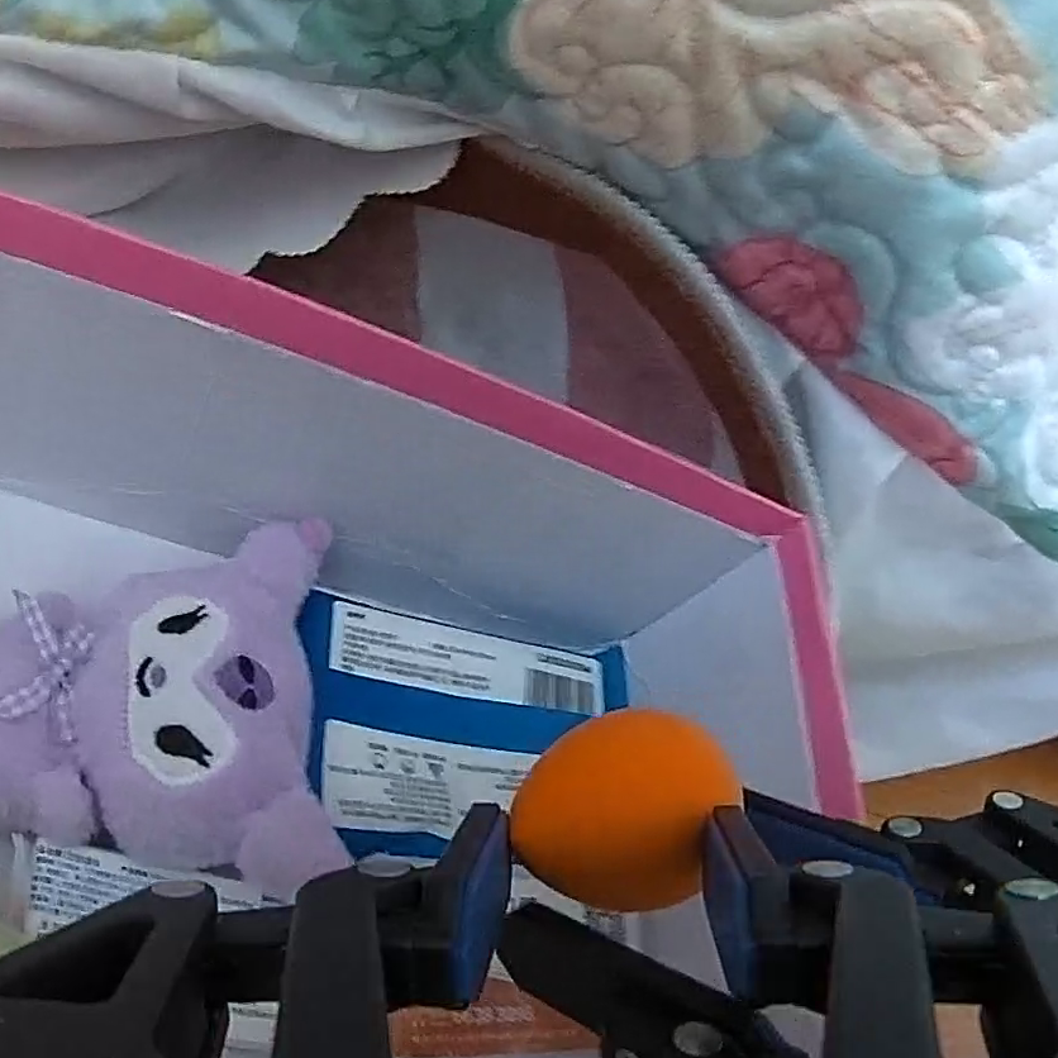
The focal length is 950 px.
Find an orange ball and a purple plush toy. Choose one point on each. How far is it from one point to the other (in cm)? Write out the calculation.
Orange ball: at (609, 818), depth ≈ 15.0 cm
Purple plush toy: at (152, 714), depth ≈ 19.3 cm
Offset across the image ≈ 10.2 cm
Depth offset = 19.3 - 15.0 = 4.3 cm
Total distance = √(offset across the image² + depth offset²) = √(10.2² + 4.3²) = 11.1 cm
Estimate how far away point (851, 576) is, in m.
0.310
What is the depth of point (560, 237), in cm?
26.3
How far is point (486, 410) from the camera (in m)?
0.219
